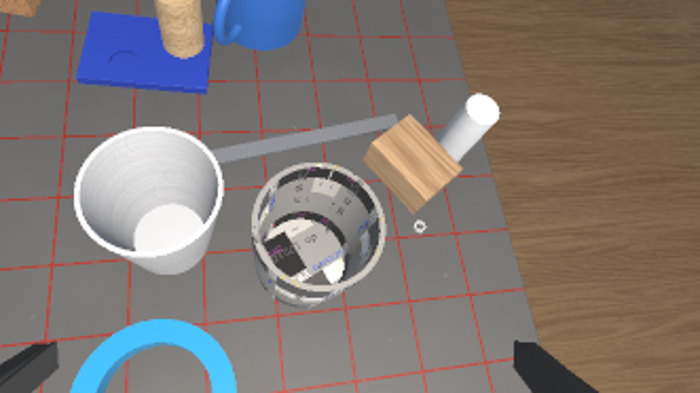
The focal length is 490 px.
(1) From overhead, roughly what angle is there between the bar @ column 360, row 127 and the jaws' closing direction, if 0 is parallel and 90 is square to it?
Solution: 18°
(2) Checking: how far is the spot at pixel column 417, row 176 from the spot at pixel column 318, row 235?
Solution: 10 cm
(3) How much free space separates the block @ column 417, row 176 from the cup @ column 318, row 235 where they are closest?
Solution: 7 cm
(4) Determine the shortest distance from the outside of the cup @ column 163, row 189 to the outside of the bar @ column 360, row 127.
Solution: 2 cm
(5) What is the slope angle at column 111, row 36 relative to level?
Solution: 0°
